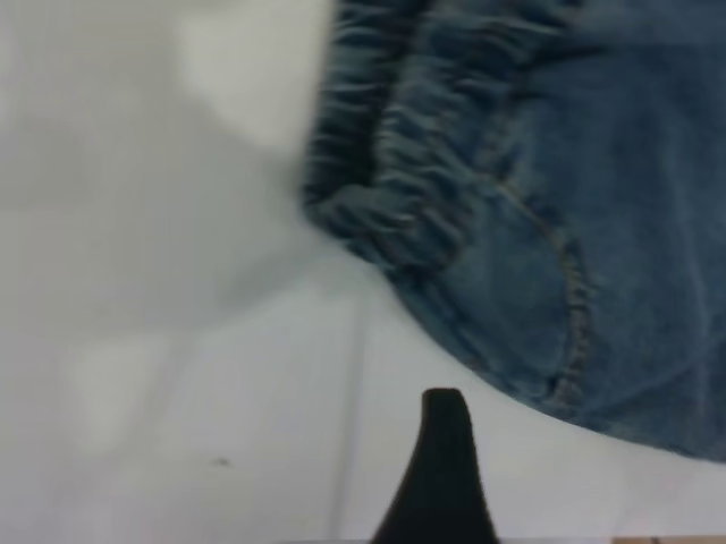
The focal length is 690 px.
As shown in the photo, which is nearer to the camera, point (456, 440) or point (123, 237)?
point (456, 440)

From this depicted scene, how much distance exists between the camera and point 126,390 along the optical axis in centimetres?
22.3

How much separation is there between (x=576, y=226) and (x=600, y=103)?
4.4cm

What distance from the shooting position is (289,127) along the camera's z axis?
0.716ft

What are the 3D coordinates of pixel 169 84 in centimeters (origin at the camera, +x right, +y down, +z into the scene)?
(-5.9, -5.7, 20.4)

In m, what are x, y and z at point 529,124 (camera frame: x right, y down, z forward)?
(0.054, -0.054, 0.239)

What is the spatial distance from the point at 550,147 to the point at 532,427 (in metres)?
0.111

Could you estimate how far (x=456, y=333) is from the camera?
0.252 meters

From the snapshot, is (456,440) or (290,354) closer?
(456,440)

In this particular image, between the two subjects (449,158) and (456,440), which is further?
(449,158)

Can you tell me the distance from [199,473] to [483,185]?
0.454ft

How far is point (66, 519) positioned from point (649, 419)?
22.6cm

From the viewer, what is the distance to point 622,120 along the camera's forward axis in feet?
0.827

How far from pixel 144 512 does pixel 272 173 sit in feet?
0.398

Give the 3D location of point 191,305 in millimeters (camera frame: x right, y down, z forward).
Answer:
(-57, 8, 223)

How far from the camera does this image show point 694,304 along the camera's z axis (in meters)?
0.284

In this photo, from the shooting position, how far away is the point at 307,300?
0.771ft

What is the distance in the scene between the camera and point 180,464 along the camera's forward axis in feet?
0.771

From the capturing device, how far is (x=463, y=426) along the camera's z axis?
0.367ft

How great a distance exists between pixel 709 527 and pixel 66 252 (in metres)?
0.302

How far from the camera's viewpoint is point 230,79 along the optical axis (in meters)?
0.209
